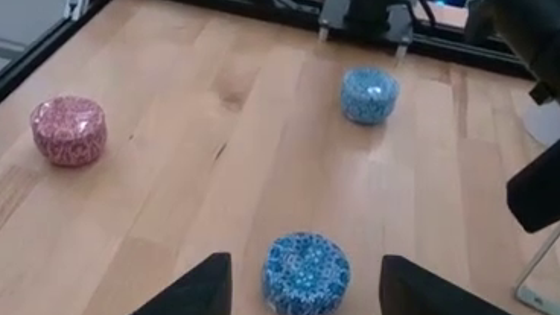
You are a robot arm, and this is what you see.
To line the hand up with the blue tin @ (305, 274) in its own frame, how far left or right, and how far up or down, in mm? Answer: right by 17 mm, down by 119 mm
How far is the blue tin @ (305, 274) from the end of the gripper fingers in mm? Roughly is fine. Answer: roughly 238 mm
